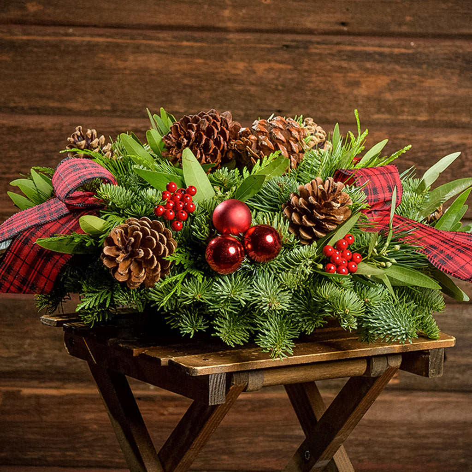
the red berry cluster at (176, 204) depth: 0.994 meters
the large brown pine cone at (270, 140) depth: 1.117 meters
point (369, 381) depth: 1.164 meters
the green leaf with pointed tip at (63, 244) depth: 1.010 meters
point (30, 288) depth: 1.076 meters
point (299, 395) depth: 1.387 meters
